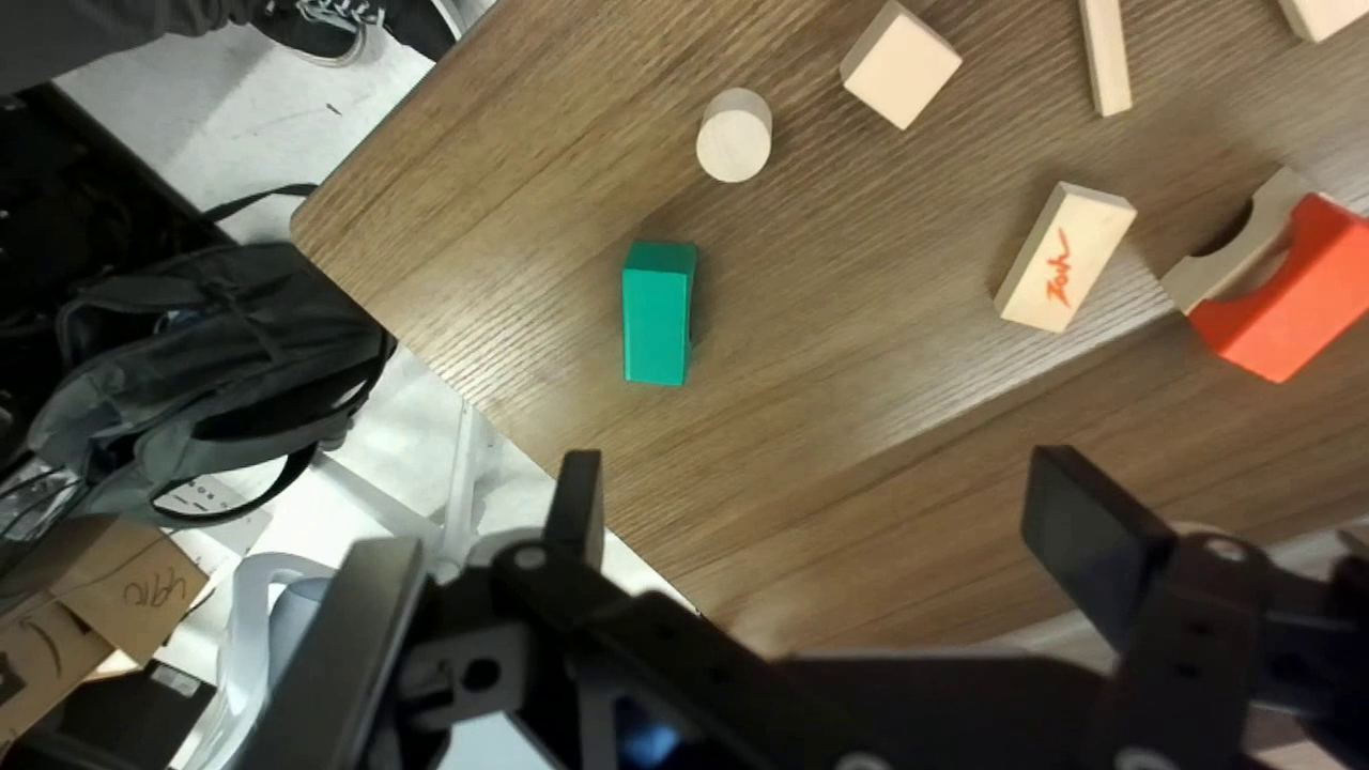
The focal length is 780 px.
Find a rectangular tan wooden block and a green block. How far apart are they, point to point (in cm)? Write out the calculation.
Rectangular tan wooden block: at (1073, 244), depth ~ 32.4 cm
Green block: at (657, 321), depth ~ 34.8 cm
Difference across the image ~ 17.5 cm
Depth difference = 34.8 - 32.4 = 2.4 cm
Distance = sqrt(difference across the image**2 + depth difference**2) = sqrt(17.5**2 + 2.4**2) = 17.7 cm
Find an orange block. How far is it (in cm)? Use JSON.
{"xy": [1289, 299], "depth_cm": 28.2}
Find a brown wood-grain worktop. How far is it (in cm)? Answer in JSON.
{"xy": [833, 364], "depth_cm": 38.8}
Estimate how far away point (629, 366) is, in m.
0.37
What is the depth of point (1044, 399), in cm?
38.5
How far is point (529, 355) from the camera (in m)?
0.41
